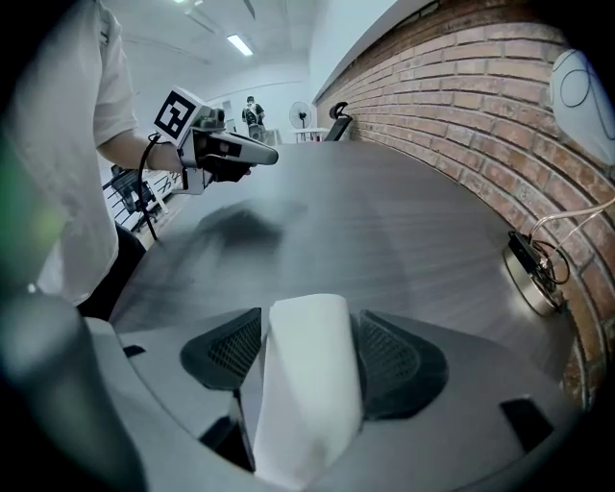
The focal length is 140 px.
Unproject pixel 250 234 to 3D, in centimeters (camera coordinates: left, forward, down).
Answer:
(8.1, 19.7, -1.5)

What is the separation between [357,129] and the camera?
3.463 ft

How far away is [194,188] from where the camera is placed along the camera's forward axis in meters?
0.193

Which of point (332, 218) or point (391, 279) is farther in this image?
point (332, 218)

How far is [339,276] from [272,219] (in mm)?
135

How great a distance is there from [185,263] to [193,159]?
14.4 cm

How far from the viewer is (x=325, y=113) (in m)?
2.272

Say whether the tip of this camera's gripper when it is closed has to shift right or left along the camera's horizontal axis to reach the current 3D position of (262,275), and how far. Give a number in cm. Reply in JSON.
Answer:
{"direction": "left", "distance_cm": 4.0}

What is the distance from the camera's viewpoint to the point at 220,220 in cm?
23.0

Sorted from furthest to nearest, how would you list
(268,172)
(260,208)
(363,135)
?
(363,135) > (268,172) > (260,208)

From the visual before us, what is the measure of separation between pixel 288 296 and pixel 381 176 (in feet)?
1.205

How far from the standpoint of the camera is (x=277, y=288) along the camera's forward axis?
137mm

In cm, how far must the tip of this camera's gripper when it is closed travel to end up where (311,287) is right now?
3.4

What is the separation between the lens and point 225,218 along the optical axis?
23.3cm

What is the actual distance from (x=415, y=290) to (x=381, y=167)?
40.4cm

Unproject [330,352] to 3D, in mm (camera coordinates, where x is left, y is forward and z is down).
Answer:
(-13, 74, 63)

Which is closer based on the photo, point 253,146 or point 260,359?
point 260,359

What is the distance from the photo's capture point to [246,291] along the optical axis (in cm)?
13.5

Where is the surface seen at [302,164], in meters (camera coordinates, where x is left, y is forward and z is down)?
(0.017, 0.422, -0.253)

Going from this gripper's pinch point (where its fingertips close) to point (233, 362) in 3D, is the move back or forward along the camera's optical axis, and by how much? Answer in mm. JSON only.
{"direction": "back", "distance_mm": 49}

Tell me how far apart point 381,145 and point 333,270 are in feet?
3.034

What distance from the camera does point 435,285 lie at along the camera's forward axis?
12.2cm

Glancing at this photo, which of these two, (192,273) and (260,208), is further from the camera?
(260,208)

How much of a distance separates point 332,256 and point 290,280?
0.054 metres

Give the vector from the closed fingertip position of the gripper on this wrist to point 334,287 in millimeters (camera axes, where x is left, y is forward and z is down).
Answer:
(-33, 28, -13)

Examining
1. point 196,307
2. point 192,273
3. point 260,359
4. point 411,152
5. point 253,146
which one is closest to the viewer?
point 260,359

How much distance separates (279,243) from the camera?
18.1cm
